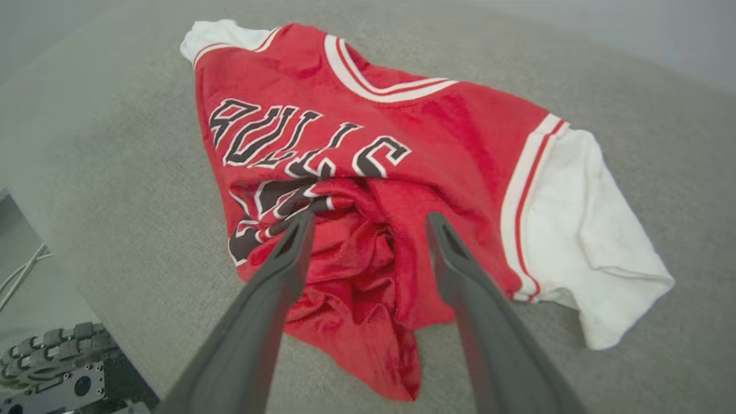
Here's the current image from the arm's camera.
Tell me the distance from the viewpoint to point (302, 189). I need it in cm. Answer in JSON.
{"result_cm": 15.3}
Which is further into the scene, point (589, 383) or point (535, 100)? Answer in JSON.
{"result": "point (535, 100)"}
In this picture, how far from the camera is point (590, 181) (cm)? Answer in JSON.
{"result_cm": 18.2}
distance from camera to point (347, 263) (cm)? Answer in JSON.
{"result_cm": 14.0}
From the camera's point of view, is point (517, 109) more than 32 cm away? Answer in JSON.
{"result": false}
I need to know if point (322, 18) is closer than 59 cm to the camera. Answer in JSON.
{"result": true}
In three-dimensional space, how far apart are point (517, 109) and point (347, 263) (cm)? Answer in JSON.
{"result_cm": 16.8}
